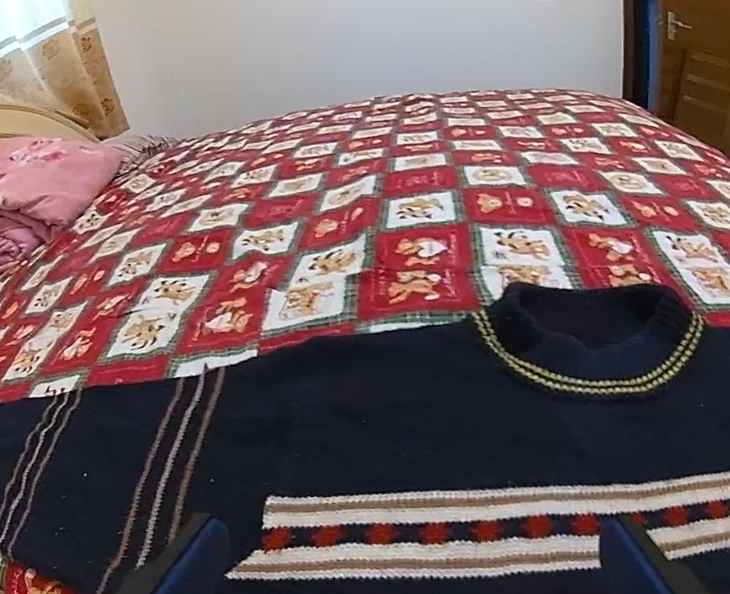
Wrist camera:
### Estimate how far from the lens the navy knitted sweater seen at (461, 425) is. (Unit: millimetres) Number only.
233

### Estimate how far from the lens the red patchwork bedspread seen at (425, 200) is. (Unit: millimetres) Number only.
516

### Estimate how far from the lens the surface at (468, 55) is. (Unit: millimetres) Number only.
1902

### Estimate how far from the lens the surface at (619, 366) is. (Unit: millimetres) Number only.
242

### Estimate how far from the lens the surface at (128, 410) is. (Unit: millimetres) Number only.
304

